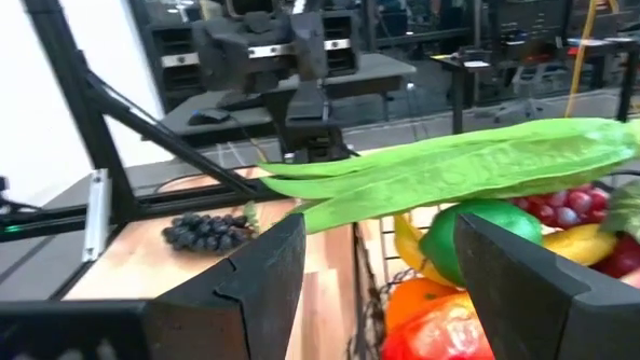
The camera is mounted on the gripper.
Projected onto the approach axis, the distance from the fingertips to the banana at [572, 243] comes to 13 cm.
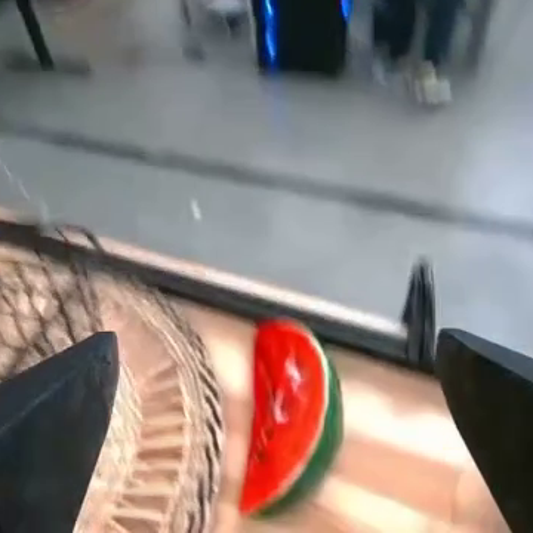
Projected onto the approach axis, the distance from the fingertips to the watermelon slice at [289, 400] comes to 18 cm.
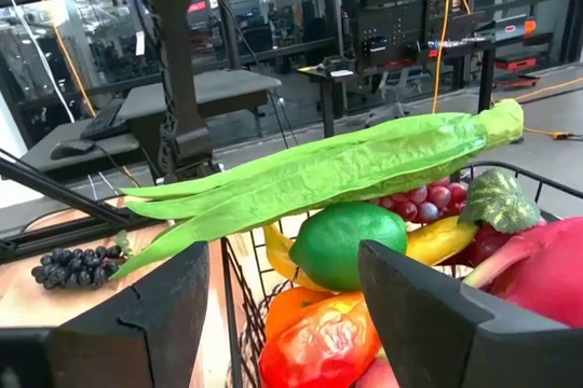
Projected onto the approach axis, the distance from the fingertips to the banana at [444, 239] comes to 15 cm.
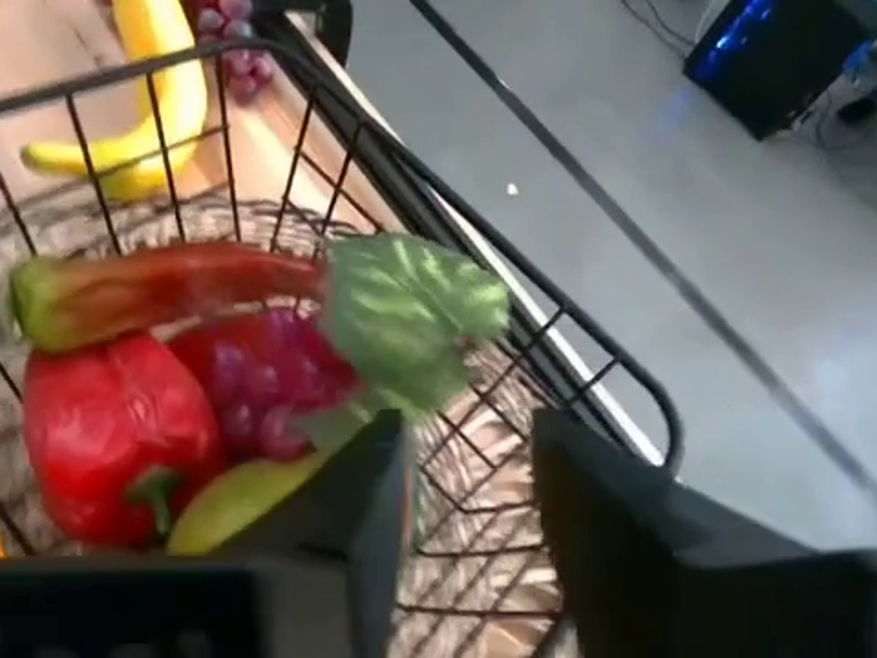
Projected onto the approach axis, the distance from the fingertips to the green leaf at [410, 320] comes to 3 cm.
